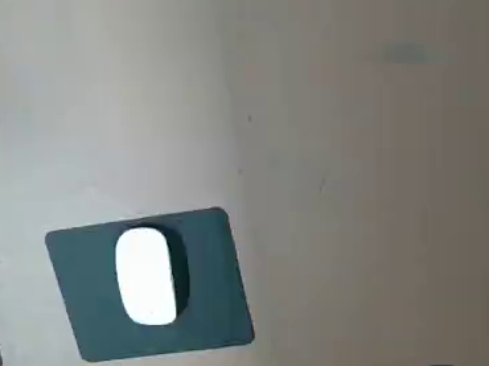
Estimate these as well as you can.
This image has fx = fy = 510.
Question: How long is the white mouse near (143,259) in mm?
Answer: around 109 mm

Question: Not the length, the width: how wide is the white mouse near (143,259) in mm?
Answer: around 59 mm

